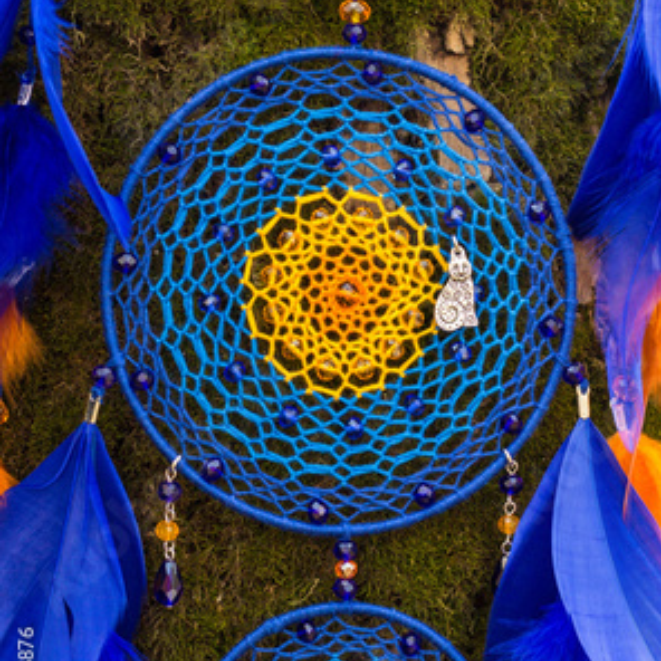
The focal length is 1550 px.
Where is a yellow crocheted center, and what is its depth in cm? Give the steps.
Position in the image: (342, 291)
Edges: (331, 394), (353, 190)
Size in pixels = √((353 − 331)² + (394 − 190)²) = 205 px
Real size ≈ 5.4 cm
Distance = focal length × real size / size in pixels = 1550 × 5.4 / 205 = 40.8 cm
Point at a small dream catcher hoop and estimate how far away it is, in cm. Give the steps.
Position in the image: (340, 291)
Edges: (331, 50), (345, 532)
Size in pixels = √((345 − 331)² + (532 − 50)²) = 482 px
Real size ≈ 12.8 cm
Distance = focal length × real size / size in pixels = 1550 × 12.8 / 482 = 41.2 cm
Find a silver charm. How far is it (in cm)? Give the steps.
Position in the image: (456, 293)
Edges: (454, 329), (458, 242)
Size in pixels = √((458 − 454)² + (329 − 242)²) = 87 px
Real size ≈ 2.3 cm
Distance = focal length × real size / size in pixels = 1550 × 2.3 / 87 = 41.0 cm
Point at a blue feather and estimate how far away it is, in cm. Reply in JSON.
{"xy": [54, 88], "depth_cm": 38.6}
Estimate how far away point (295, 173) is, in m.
0.416
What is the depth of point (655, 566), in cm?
40.2
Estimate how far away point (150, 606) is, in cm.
41.7
